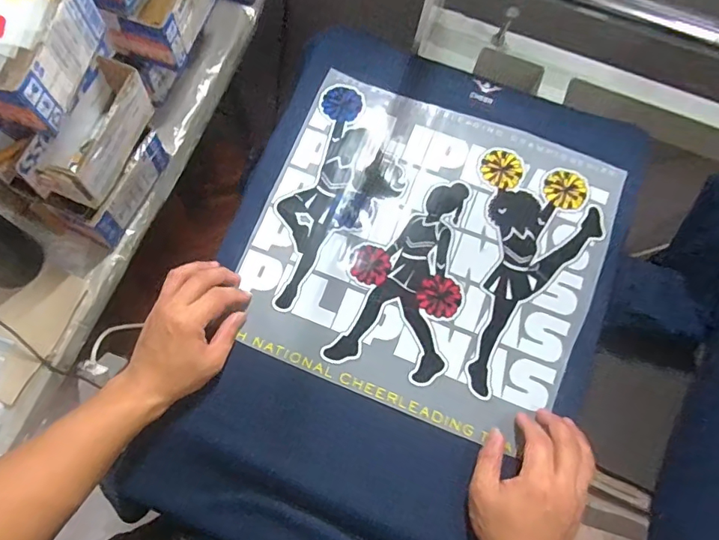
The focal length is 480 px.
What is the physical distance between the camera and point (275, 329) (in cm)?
50.8

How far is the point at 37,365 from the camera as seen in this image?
0.584m

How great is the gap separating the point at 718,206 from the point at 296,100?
0.552 meters

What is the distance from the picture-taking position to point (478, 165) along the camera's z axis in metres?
0.601

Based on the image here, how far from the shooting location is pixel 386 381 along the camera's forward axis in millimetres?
501

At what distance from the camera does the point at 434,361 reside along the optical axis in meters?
0.514

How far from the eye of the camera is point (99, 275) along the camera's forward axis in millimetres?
640

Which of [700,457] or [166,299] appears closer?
[166,299]

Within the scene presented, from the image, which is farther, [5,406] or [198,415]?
[5,406]

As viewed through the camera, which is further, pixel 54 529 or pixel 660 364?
pixel 660 364

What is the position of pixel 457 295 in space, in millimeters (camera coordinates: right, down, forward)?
(103, 30, 542)

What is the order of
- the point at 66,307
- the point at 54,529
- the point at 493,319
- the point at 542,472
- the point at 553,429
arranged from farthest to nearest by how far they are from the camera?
1. the point at 66,307
2. the point at 493,319
3. the point at 553,429
4. the point at 542,472
5. the point at 54,529

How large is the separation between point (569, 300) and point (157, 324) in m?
0.435

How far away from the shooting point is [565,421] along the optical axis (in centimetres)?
49.2

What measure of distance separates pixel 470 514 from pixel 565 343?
20.6 cm

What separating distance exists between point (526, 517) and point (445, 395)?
13.1 cm

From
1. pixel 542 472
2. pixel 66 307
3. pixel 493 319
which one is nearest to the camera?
pixel 542 472

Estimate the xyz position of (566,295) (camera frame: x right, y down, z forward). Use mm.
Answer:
(222, 30, 558)

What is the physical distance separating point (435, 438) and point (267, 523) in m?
0.189

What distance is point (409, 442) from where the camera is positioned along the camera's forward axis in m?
0.489

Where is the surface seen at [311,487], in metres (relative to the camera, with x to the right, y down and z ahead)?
(-0.049, 0.220, 0.469)

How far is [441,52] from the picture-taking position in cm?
81.9

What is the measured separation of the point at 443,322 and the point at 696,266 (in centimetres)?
38.2
